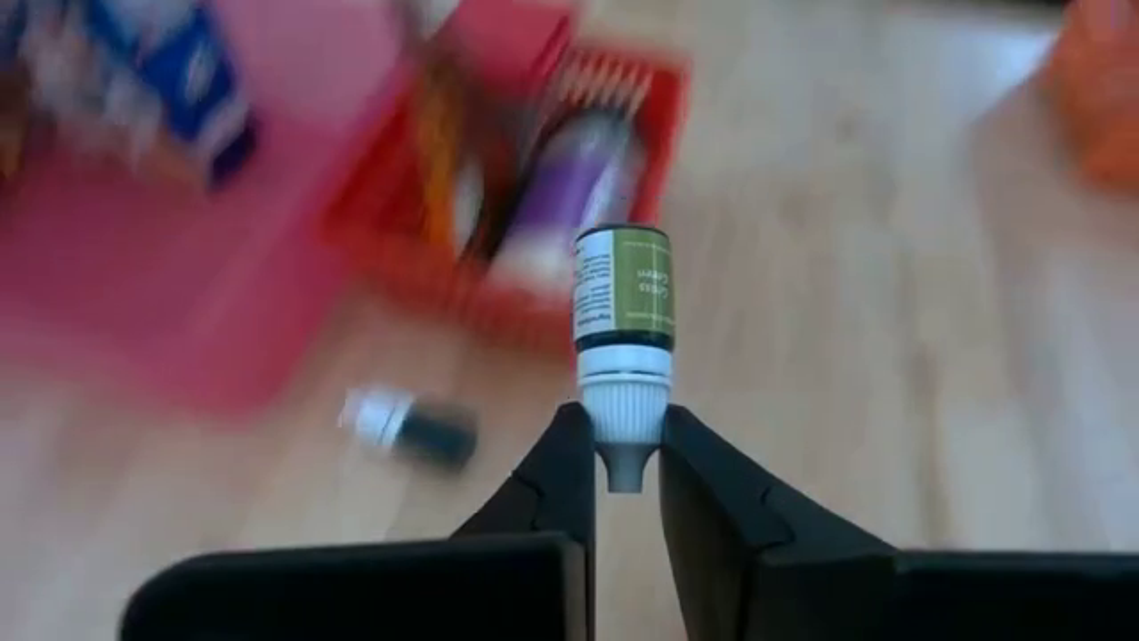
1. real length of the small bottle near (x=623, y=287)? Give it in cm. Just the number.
4.7
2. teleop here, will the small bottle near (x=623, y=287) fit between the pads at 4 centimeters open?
Yep.
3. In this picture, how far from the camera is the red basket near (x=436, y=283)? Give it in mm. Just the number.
207
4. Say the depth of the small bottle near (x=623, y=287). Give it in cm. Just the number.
10.3
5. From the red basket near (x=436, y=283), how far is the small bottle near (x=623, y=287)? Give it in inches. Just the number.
4.7
